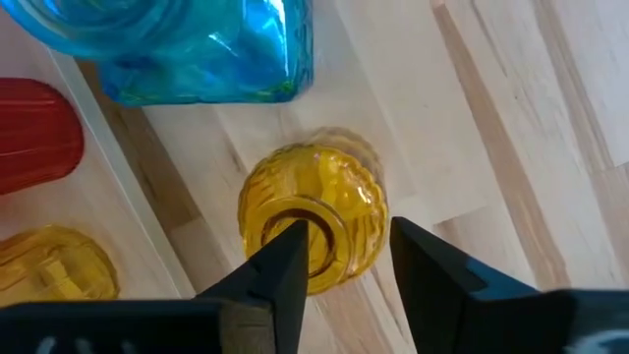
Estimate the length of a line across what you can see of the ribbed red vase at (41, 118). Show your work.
True span ≈ 4.8 cm
Edge pixels: (41, 83), (41, 182)
Span in pixels = 182 - 83 = 99 px
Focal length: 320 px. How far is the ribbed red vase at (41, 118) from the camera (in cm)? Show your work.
Distance = focal length · true span / span in pixels = 320 · 4.8 / 99 = 15.5 cm
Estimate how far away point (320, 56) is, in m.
0.179
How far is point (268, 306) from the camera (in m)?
0.055
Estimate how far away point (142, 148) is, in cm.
20.9
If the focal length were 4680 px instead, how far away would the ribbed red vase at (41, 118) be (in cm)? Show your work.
Distance = focal length · true span / span in pixels = 4680 · 4.8 / 99 = 226.9 cm
